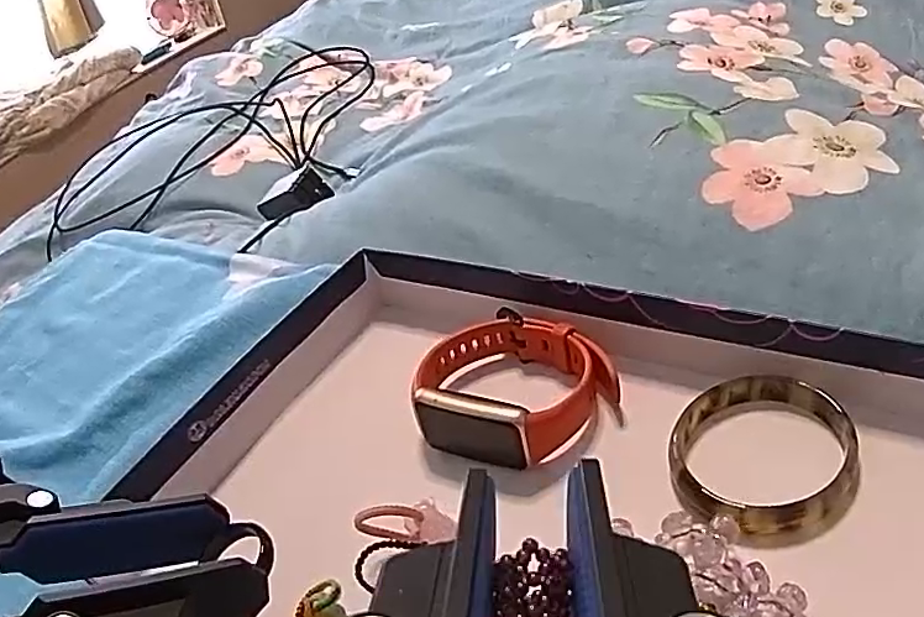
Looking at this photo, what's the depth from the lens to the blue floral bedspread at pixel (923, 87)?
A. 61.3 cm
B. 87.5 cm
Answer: A. 61.3 cm
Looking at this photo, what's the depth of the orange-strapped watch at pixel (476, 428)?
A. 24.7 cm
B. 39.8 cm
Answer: A. 24.7 cm
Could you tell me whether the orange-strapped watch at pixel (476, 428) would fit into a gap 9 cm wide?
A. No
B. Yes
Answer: B. Yes
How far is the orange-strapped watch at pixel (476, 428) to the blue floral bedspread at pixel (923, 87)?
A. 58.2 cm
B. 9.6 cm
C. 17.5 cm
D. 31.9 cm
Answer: A. 58.2 cm
